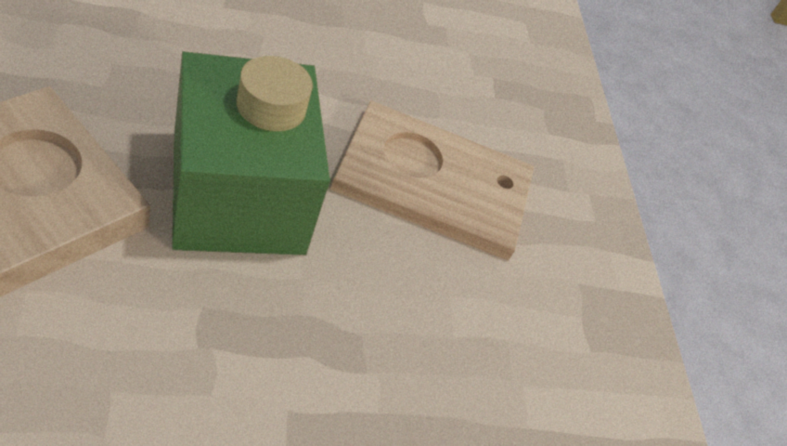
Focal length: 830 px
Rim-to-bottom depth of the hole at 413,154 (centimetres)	0.4
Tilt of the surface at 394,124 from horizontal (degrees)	0
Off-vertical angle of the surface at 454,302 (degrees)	90
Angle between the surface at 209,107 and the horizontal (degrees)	0
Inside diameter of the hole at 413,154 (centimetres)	2.8
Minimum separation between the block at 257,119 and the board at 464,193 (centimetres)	1.4
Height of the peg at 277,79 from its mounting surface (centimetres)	1.4
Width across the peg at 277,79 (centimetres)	2.7
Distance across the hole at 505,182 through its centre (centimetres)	0.8
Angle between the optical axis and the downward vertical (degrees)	42
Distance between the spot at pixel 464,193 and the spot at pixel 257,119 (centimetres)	10.9
